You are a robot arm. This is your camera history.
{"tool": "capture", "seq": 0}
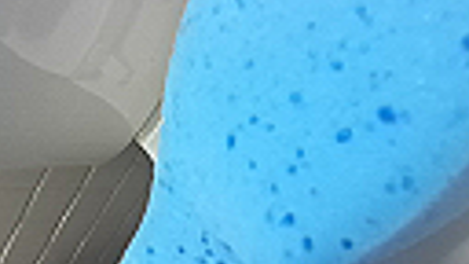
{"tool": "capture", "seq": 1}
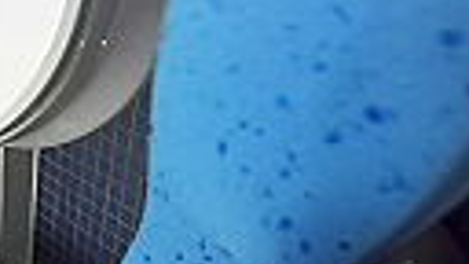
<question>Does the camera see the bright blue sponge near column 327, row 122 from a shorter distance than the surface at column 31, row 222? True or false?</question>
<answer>True.</answer>
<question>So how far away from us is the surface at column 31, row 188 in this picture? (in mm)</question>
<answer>1035</answer>
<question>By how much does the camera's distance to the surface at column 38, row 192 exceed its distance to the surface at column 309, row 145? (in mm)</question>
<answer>969</answer>
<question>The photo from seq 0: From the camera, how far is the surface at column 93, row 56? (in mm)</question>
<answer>289</answer>
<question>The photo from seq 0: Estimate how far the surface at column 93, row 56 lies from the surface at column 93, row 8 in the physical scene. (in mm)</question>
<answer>42</answer>
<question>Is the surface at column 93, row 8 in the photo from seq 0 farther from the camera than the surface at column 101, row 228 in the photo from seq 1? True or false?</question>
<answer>False.</answer>
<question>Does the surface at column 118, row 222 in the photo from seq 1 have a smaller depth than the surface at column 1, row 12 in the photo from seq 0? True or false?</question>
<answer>False.</answer>
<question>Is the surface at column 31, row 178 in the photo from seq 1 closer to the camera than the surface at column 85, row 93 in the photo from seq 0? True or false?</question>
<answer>False.</answer>
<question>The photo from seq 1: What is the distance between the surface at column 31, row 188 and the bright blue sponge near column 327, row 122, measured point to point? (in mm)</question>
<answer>1207</answer>
